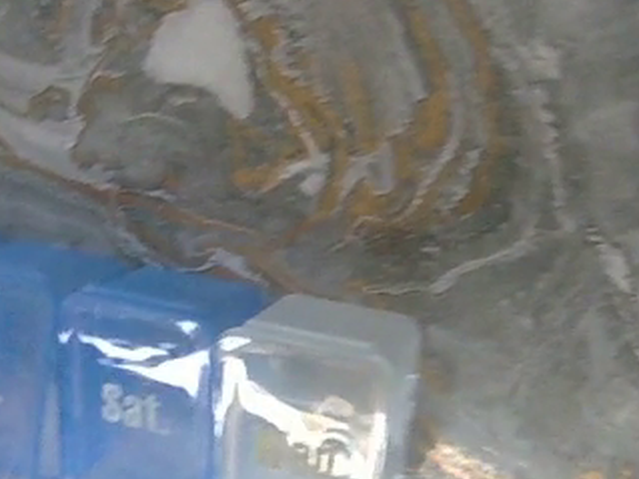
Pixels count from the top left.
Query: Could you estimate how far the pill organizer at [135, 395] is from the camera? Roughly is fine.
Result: ~128 mm.
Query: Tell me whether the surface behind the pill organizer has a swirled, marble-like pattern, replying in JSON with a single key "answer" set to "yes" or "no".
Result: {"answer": "yes"}
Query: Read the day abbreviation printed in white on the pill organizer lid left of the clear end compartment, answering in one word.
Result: Sat
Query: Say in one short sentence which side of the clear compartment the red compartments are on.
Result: The compartments to the left of the clear one are blue, not red.
